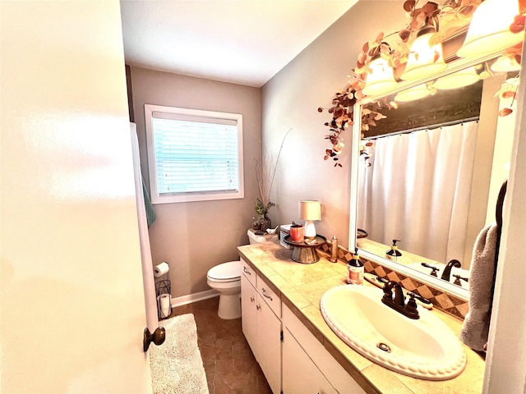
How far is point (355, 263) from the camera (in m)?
1.194
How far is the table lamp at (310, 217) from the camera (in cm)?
161.5
